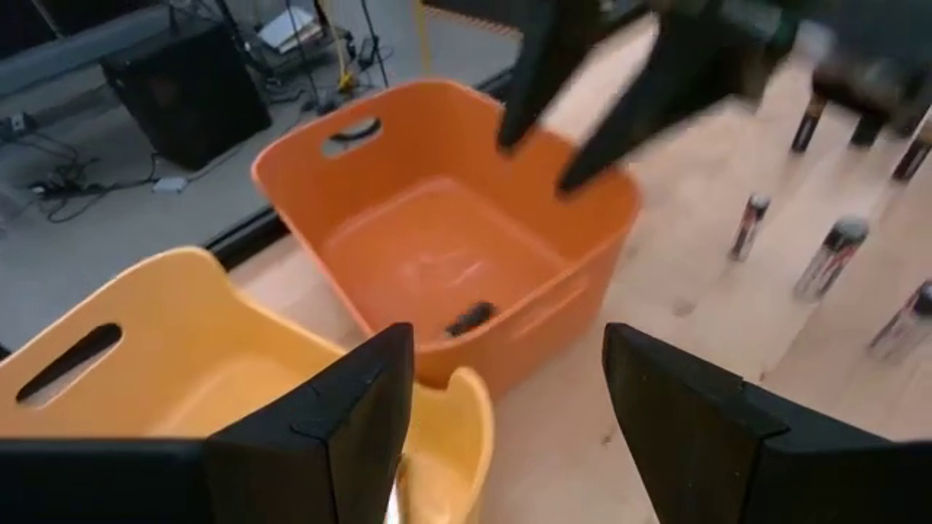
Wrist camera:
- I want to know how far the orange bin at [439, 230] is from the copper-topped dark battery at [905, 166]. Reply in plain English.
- Approximately 30.4 cm.
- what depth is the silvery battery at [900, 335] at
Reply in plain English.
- 21.1 cm.
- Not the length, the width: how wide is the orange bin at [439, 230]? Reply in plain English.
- Maybe 16.6 cm.
